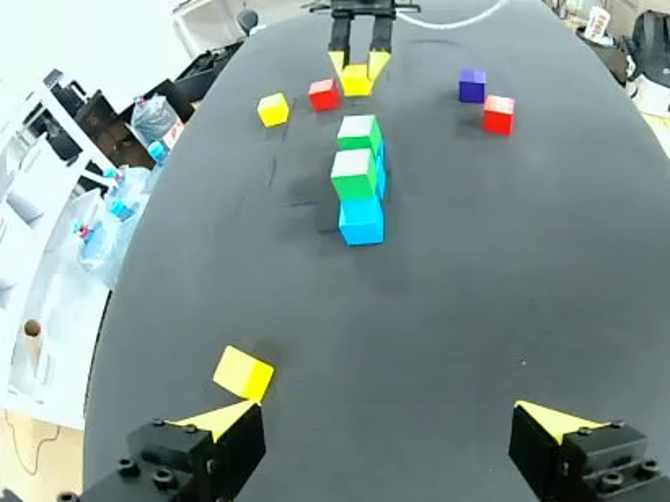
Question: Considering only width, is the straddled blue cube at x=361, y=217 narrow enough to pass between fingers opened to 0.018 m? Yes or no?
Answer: No.

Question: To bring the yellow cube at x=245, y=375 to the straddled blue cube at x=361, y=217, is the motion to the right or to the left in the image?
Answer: right

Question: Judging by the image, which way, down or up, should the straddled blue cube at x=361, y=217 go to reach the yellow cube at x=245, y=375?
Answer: down

